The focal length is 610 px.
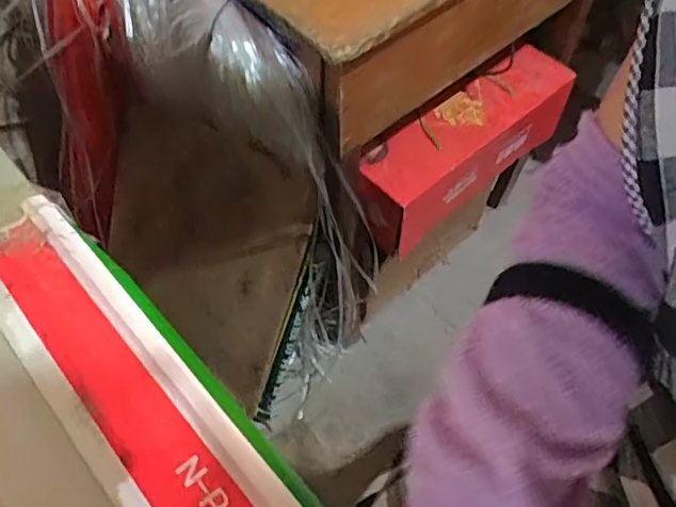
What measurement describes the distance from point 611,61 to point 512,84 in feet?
1.611

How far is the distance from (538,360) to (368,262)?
71.5cm

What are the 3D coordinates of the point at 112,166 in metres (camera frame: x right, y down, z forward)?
(-0.372, -0.143, 1.005)

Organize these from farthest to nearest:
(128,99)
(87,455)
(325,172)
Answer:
(128,99) → (325,172) → (87,455)

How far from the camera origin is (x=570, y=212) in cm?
30.3

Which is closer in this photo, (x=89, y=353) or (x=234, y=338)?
(x=89, y=353)

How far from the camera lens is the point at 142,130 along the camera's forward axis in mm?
905

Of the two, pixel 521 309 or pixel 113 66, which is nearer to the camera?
pixel 521 309

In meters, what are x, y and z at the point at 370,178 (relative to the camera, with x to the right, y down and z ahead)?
(0.046, -0.107, 0.869)

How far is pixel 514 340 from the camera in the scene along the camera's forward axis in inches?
11.13

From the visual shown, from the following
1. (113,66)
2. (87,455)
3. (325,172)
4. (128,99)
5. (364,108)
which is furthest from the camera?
(128,99)

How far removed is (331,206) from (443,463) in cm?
59.2

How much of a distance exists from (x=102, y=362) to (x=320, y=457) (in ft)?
2.282

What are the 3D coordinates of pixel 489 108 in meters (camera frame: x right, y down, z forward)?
(0.235, -0.225, 0.943)

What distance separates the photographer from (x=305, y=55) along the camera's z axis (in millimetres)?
659

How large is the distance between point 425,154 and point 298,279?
271mm

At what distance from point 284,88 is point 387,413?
67.0 cm

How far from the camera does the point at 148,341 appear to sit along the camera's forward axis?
464 millimetres

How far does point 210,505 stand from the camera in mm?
399

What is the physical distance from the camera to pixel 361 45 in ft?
1.989

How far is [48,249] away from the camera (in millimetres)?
518

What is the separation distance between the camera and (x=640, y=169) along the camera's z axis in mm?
269

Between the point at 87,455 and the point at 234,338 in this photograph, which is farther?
the point at 234,338
